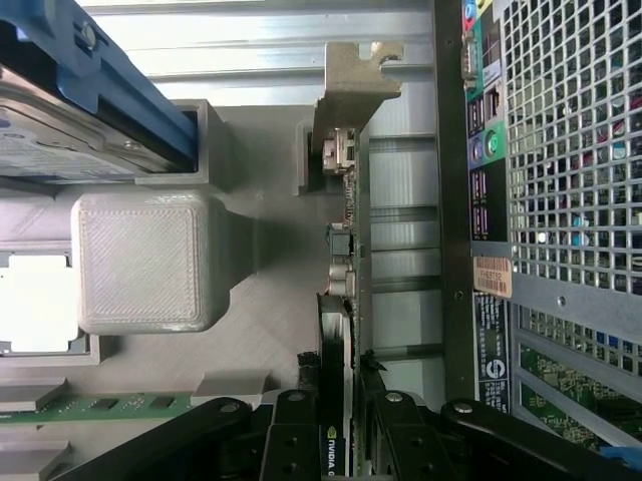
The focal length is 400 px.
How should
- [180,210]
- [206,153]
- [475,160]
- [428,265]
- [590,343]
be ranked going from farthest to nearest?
1. [428,265]
2. [475,160]
3. [206,153]
4. [590,343]
5. [180,210]

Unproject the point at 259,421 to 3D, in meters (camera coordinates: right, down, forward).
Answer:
(-0.015, 0.045, 0.099)

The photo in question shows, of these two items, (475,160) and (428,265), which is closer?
(475,160)

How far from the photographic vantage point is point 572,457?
0.259ft

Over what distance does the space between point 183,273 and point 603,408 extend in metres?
0.240

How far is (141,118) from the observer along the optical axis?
126 mm

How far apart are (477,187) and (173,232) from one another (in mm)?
164

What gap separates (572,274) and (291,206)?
0.136m

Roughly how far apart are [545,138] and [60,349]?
0.241 meters

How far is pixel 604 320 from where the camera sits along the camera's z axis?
11.7cm

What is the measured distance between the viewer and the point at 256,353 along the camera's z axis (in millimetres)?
219

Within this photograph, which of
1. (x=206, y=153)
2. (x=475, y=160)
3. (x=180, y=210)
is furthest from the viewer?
(x=475, y=160)

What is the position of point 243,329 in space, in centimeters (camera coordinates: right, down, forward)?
(-4.3, 4.7, 21.9)

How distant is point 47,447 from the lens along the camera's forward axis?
21.3cm

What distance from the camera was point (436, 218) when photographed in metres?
0.225

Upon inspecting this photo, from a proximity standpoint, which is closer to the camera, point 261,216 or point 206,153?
point 206,153

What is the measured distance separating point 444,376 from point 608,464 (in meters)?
0.144

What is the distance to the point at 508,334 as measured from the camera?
209mm

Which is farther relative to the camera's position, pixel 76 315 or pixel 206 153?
pixel 206 153

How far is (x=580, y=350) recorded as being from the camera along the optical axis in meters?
0.140

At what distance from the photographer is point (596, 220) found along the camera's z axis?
119mm

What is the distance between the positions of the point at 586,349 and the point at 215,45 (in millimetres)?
228

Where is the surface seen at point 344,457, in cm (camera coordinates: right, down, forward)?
(0.8, 7.2, 13.3)
